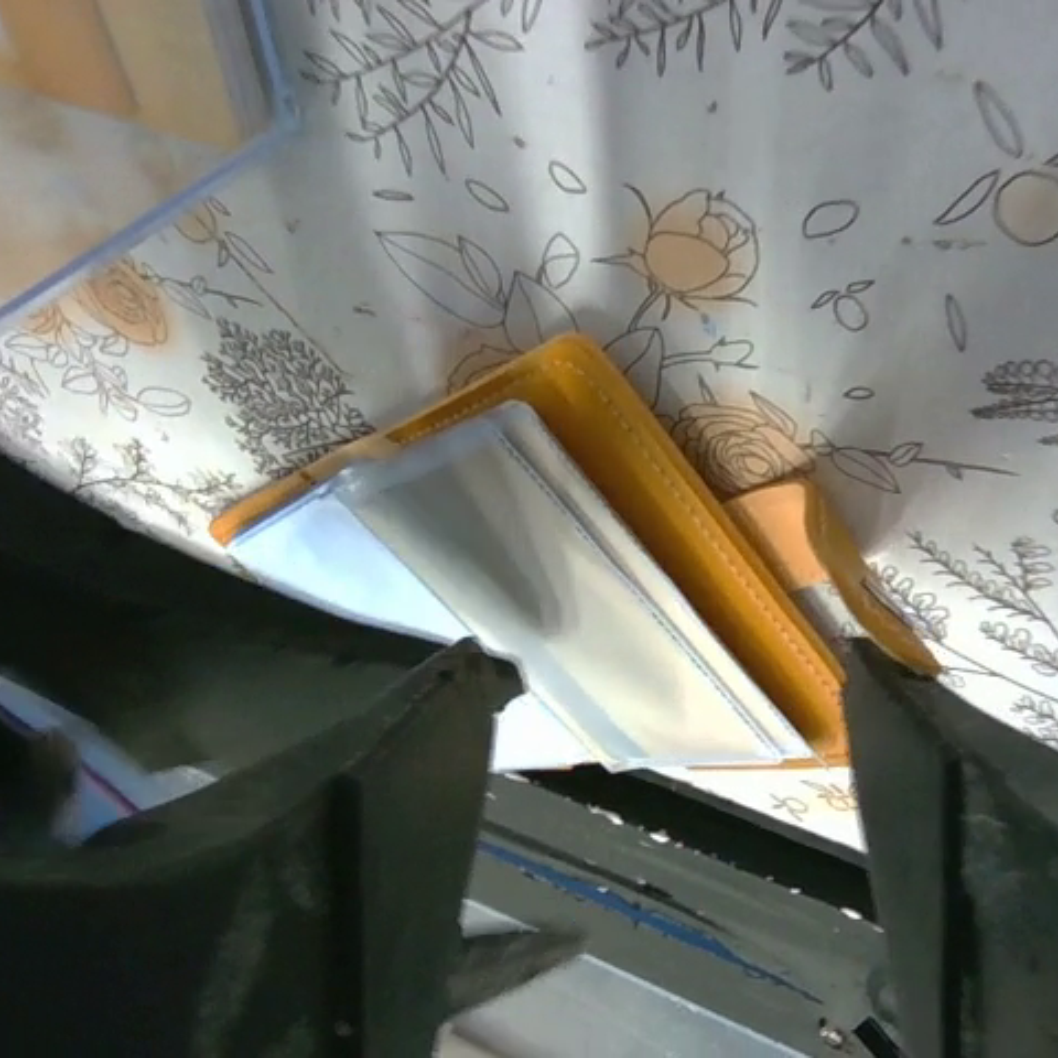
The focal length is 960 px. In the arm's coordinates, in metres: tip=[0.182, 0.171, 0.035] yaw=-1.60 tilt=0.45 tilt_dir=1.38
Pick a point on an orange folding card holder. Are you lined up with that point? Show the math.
Orange folding card holder: at (563, 380)
Spot straight below the gripper: (735, 543)
Gap right in the picture: about -0.031 m
Gap up in the picture: about 0.026 m
Picture right, in the arm's axes = (cos(yaw), sin(yaw)) = (cos(-1.60), sin(-1.60)) = (-0.029, -1.000)
Picture up, in the arm's axes = (-sin(yaw), cos(yaw)) = (1.000, -0.029)
Move = gap right * picture right + gap up * picture up = -0.031 * (-0.029, -1.000) + 0.026 * (1.000, -0.029) = (0.027, 0.030) m
New position = tip + move = (0.182, 0.171) + (0.027, 0.030) = (0.209, 0.201) m
Length of the move = sqrt(0.027^2 + 0.030^2) = 0.040 m
Lined up (within 0.02 m)? 0.040 >= 0.02, so no
